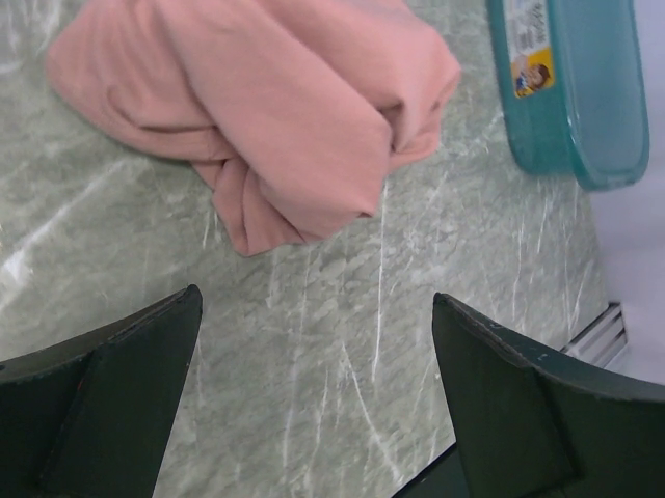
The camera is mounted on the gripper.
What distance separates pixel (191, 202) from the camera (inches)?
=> 10.4 in
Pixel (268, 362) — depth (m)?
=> 0.290 m
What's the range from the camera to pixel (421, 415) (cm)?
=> 37.8 cm
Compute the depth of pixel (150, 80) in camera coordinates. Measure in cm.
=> 21.4 cm
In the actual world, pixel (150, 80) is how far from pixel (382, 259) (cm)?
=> 22.6 cm
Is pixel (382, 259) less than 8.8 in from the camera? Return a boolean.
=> false
